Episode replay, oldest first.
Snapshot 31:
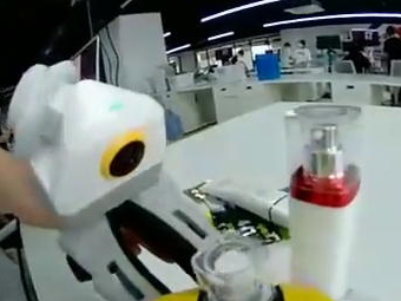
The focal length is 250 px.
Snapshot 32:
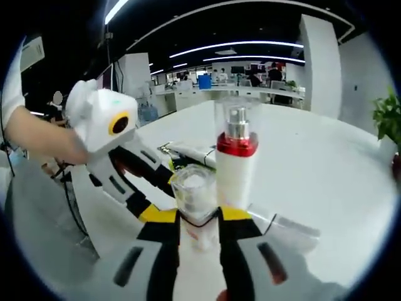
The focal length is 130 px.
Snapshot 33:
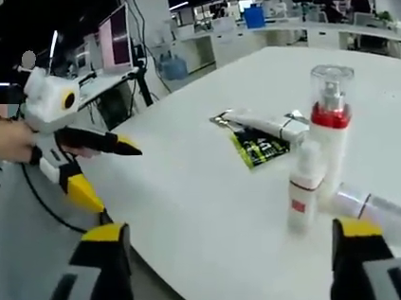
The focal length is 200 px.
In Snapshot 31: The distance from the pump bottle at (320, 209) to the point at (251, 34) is 605 centimeters.
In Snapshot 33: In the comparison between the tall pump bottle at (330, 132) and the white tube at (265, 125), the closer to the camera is the tall pump bottle.
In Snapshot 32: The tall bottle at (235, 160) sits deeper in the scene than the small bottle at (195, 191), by 3 centimeters.
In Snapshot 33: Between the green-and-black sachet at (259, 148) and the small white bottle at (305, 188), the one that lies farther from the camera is the green-and-black sachet.
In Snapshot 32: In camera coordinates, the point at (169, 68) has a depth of 501 centimeters.
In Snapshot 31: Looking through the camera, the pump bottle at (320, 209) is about 12 centimeters away.
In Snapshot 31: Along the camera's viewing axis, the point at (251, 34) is 537 centimeters out.
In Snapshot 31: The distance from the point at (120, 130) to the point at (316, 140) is 10 centimeters.
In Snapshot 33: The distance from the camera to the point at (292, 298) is 14 centimeters.
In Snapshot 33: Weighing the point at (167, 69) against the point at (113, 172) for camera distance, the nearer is the point at (113, 172).
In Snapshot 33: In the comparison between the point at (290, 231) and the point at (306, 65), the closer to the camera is the point at (290, 231).
